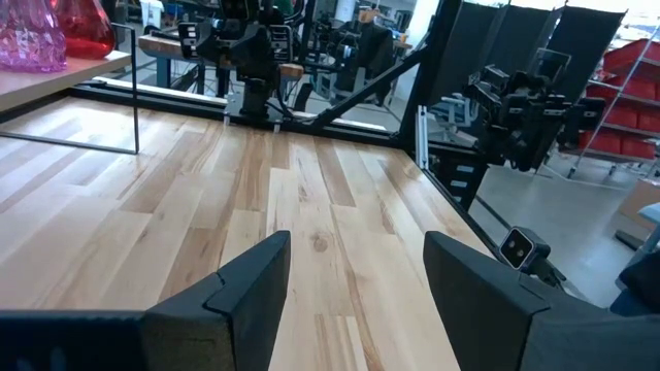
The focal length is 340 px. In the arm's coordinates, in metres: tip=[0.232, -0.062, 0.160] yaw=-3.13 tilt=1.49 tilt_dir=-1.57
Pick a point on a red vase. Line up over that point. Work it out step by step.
Red vase: pixel (84, 20)
Spot straight below the gripper: below the picture
Gap right in the picture ≈ -0.303 m
Gap up in the picture ≈ 0.323 m
Picture right, in the arm's axes = (cos(yaw), sin(yaw)) = (cos(-3.13), sin(-3.13)) = (-1.000, -0.012)
Picture up, in the arm's axes = (-sin(yaw), cos(yaw)) = (0.012, -1.000)
Move = gap right × picture right + gap up × picture up = -0.303 × (-1.000, -0.012) + 0.323 × (0.012, -1.000) = (0.307, -0.319) m
Goal = tip + move = (0.232, -0.062) + (0.307, -0.319) = (0.539, -0.381) m
Length of the move = √(0.307² + (-0.319)²) = 0.443 m
Already lined up (within 0.02 m)? 0.443 ≥ 0.02, so no
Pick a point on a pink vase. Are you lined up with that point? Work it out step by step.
Pink vase: pixel (33, 41)
Spot straight below the gripper: below the picture
Gap right in the picture ≈ -0.276 m
Gap up in the picture ≈ 0.217 m
Picture right, in the arm's axes = (cos(yaw), sin(yaw)) = (cos(-3.13), sin(-3.13)) = (-1.000, -0.012)
Picture up, in the arm's axes = (-sin(yaw), cos(yaw)) = (0.012, -1.000)
Move = gap right × picture right + gap up × picture up = -0.276 × (-1.000, -0.012) + 0.217 × (0.012, -1.000) = (0.279, -0.214) m
Goal = tip + move = (0.232, -0.062) + (0.279, -0.214) = (0.511, -0.276) m
Length of the move = √(0.279² + (-0.214)²) = 0.352 m
Lined up (within 0.02 m)? 0.352 ≥ 0.02, so no
